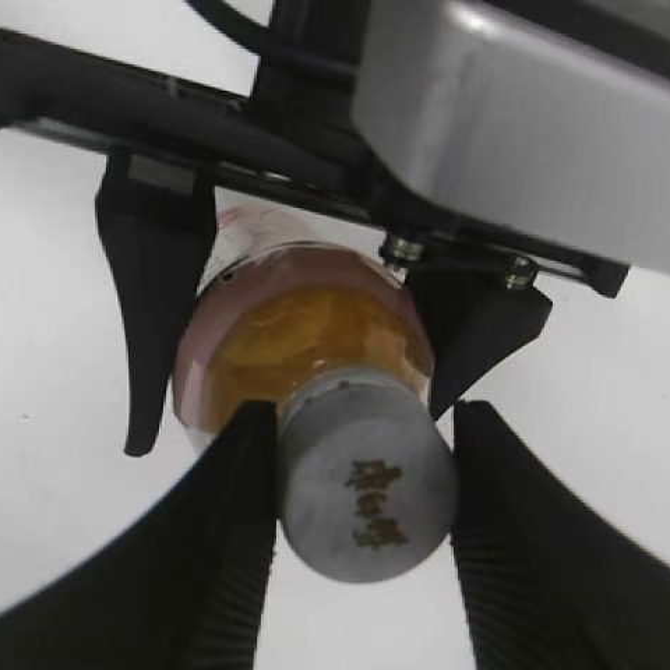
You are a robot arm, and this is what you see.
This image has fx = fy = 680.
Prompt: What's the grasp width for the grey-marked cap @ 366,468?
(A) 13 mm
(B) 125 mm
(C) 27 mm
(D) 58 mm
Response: C

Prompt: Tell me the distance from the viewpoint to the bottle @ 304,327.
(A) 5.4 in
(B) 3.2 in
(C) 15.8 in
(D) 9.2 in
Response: A

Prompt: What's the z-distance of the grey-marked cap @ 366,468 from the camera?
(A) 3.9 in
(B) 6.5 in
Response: A

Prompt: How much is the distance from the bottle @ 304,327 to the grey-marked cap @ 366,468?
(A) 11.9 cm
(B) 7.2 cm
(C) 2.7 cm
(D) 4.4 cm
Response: D

